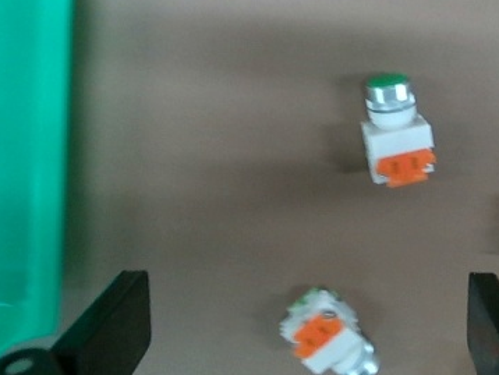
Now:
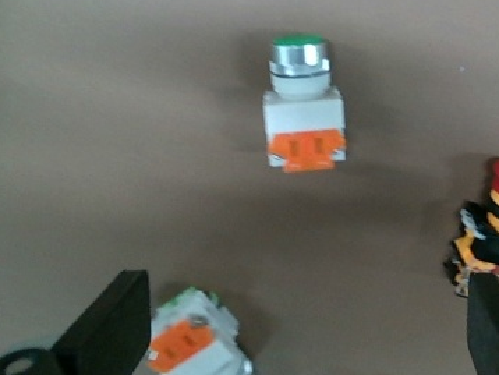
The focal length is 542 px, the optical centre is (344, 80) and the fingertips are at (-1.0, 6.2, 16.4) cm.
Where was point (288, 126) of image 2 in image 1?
[388, 151]
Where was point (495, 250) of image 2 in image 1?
out of view
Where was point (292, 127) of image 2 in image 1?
[391, 151]
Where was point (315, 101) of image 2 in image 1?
[408, 128]
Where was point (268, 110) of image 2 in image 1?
[371, 140]
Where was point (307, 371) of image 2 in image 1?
[414, 346]
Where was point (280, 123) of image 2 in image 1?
[382, 149]
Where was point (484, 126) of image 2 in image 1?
out of view
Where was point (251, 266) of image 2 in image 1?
[361, 265]
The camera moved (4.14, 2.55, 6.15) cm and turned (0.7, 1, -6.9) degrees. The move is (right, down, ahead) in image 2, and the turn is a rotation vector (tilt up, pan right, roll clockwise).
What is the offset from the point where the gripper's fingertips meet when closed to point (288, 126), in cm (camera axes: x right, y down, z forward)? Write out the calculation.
Same point in image 1: (388, 151)
Lens distortion: small
With the camera's turn undone = (388, 151) rotated by (-0.7, -1, 6.9) degrees = (369, 162)
Parallax in x = 369 - 288 = 81 px
Pixels from centre = 369 - 344 = 25 px
Depth = (focal length * move right - pixels from centre * move ahead) / parallax = (542 * 4.14 - 25 * 6.15) / 81 = (2243.88 - 153.75) / 81 = 2090.13 / 81 = 25.8 cm
Right of the camera = (x - centre x) * depth / focal length = (288 - 344) * 25.8 / 542 = -2.7 cm
Down from the camera = (y - centre y) * depth / focal length = (126 - 80) * 25.8 / 542 = 2.2 cm
From the fingertips = (right, down, depth) - fingertips = (-2.7, 2.2, 25.8) - (-1.0, 6.2, 16.4) = (-1.7, -4.0, 9.4) cm
Between the fingers? no
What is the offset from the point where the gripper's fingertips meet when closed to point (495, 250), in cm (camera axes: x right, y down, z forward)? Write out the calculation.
Same point in image 1: out of view, so can't triangulate
Estimated depth ≈ 28.8 cm
Right of the camera = (x - centre x) * depth / focal length = (495 - 344) * 28.8 / 542 = 8.0 cm
Down from the camera = (y - centre y) * depth / focal length = (250 - 80) * 28.8 / 542 = 9.0 cm
From the fingertips = (right, down, depth) - fingertips = (8.0, 9.0, 28.8) - (-1.0, 6.2, 16.4) = (9.0, 2.8, 12.4) cm
Between the fingers? no
